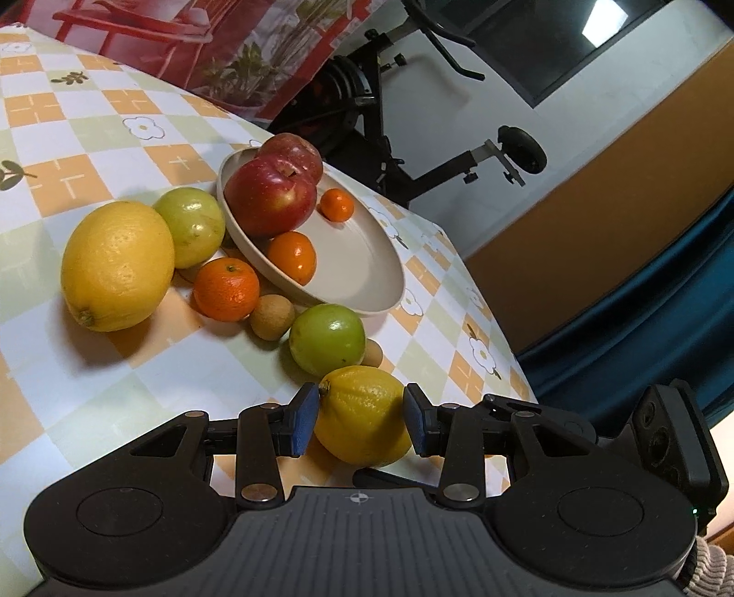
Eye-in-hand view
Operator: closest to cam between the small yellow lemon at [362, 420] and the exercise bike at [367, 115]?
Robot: small yellow lemon
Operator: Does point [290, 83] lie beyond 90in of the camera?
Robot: no
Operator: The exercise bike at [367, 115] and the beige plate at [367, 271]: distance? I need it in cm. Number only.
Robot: 105.7
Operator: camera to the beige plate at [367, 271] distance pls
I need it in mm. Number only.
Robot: 332
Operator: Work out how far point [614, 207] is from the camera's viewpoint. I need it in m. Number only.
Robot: 0.672
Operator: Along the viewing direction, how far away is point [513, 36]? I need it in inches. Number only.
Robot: 42.4
